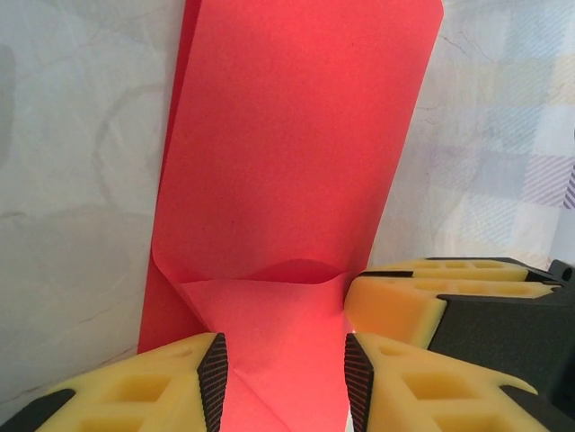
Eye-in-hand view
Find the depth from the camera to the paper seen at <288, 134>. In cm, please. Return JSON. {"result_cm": 10.0}
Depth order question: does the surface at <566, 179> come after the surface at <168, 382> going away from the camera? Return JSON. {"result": true}
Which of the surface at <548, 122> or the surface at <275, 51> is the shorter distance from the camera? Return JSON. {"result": "surface at <275, 51>"}
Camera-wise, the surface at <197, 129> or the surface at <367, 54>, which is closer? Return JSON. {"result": "surface at <197, 129>"}
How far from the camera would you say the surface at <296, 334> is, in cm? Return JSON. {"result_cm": 12.2}
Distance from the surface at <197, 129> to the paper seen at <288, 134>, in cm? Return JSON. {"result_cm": 2.9}
